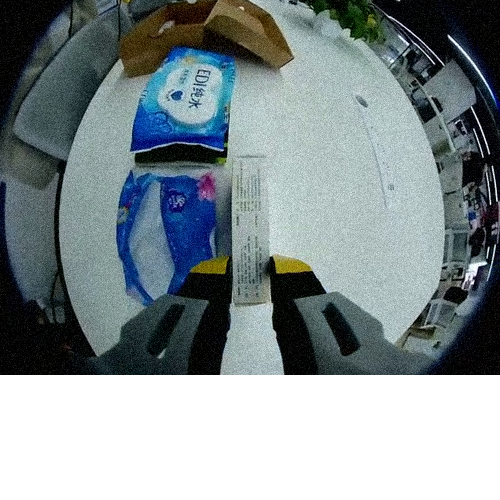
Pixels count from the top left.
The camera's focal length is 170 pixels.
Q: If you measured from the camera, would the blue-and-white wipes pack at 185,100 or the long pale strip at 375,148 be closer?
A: the blue-and-white wipes pack
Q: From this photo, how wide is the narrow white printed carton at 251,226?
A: 1.1 inches
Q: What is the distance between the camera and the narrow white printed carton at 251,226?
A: 4.7 inches
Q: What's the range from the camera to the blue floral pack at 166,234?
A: 4.2 inches
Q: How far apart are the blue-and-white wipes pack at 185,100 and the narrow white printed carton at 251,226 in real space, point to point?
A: 6.0 inches
